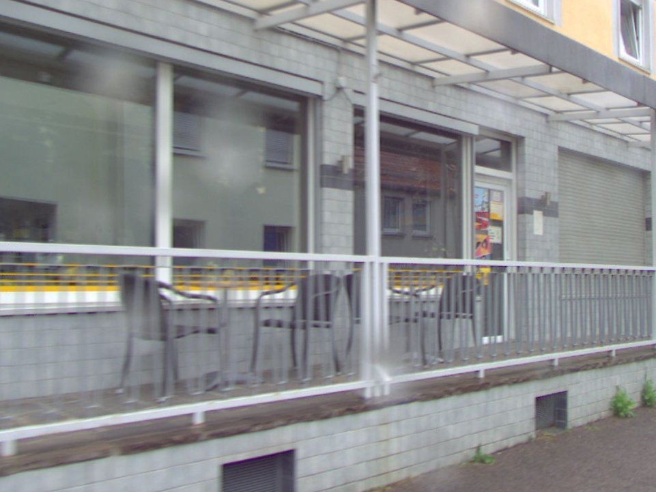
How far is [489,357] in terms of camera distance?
6501 millimetres

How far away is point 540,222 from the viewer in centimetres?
883

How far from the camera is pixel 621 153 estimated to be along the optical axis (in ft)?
34.5

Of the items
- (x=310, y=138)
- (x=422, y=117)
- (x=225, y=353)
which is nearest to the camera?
(x=225, y=353)

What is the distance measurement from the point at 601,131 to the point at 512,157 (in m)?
2.12

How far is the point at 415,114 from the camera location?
23.5 ft

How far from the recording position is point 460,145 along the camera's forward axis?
8.12 metres

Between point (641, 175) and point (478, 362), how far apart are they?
6619 millimetres

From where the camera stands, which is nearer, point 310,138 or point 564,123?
point 310,138

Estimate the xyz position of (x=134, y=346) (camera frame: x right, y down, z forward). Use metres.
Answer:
(-1.41, 0.70, 4.85)

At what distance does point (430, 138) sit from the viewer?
8493 millimetres

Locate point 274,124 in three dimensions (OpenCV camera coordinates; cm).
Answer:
(-66, -144, 837)

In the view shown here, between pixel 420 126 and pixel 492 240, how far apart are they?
177 cm

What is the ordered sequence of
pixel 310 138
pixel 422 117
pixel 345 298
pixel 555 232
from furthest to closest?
pixel 555 232 > pixel 422 117 > pixel 310 138 > pixel 345 298

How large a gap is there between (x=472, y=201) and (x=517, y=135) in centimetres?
139

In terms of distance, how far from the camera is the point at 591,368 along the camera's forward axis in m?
6.52

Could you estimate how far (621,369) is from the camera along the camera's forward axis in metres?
6.97

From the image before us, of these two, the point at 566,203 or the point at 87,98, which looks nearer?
the point at 87,98

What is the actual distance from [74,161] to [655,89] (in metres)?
9.46

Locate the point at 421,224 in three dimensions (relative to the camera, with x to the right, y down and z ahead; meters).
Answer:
(1.16, -0.25, 8.47)

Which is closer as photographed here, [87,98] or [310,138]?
[310,138]

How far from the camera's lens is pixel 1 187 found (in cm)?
905

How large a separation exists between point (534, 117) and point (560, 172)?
3.05ft
